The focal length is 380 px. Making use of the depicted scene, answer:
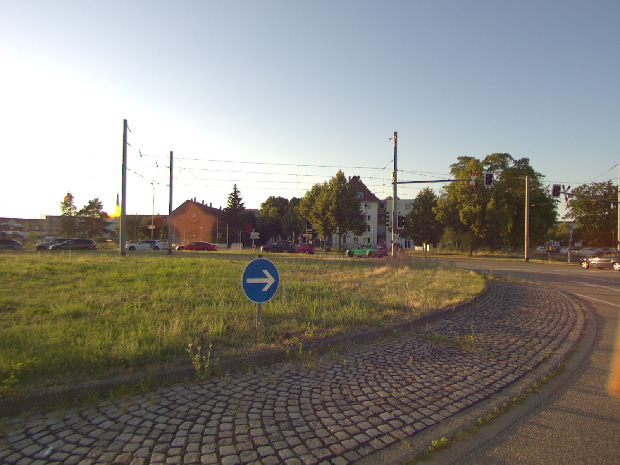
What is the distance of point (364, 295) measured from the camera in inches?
319

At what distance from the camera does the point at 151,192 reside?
60.8 meters

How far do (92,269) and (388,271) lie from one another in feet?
32.3

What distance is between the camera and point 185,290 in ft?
23.6

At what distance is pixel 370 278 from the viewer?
11.8 meters

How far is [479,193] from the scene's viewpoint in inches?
1833

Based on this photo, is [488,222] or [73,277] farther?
[488,222]

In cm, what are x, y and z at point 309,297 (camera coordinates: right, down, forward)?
(-1, 124, 750)

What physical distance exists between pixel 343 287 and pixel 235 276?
14.9 ft

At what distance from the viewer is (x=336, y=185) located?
5705cm

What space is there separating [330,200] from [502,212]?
23.0 meters

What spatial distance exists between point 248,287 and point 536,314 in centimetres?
557

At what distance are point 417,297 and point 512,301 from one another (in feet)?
7.77

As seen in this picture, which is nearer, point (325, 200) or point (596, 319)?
point (596, 319)

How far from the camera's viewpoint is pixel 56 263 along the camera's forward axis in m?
12.0

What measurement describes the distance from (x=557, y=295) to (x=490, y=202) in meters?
36.6

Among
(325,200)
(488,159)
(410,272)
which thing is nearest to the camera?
(410,272)

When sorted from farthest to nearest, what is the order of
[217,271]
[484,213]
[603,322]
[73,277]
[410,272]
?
[484,213]
[410,272]
[217,271]
[73,277]
[603,322]

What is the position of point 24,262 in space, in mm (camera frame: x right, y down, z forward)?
(-8686, 887, 11484)

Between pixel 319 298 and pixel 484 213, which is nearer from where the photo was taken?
pixel 319 298

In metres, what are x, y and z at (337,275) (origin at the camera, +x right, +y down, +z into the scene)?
(0.88, 1.31, 12.13)

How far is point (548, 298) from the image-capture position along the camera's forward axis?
9.29 meters

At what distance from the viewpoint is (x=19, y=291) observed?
7396 millimetres
